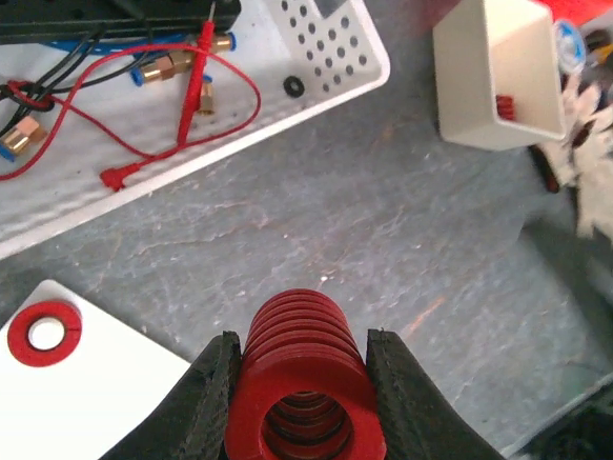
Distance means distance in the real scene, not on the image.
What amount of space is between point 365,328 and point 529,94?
0.32 meters

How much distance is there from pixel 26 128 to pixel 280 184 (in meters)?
0.17

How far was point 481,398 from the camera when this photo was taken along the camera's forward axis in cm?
41.3

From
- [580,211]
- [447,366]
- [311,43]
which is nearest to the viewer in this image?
[311,43]

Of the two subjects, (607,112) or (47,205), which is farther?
(607,112)

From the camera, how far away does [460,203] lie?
0.44 m

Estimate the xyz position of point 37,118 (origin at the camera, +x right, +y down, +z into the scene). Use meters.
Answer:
(-0.167, -0.069, 0.262)

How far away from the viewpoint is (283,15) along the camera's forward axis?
1.136ft

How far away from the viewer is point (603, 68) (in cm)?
61.9

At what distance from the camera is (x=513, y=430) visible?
42.9 cm

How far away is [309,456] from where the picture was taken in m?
0.09

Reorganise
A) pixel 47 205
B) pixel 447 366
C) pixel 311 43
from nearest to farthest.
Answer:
1. pixel 47 205
2. pixel 311 43
3. pixel 447 366

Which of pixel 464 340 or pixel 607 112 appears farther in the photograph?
pixel 607 112

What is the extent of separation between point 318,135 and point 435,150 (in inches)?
5.55

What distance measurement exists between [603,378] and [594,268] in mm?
484

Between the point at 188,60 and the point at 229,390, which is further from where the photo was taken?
the point at 188,60

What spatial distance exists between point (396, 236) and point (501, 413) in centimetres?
21.7

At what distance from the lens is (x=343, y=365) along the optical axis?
0.267 feet

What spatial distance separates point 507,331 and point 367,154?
0.25m

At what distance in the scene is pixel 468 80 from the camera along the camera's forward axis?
1.319 ft

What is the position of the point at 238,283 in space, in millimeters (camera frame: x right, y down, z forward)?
(-50, 41, 313)

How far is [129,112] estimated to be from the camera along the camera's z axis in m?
0.29

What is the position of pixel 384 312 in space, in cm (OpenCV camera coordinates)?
(7.0, 7.4, 37.2)
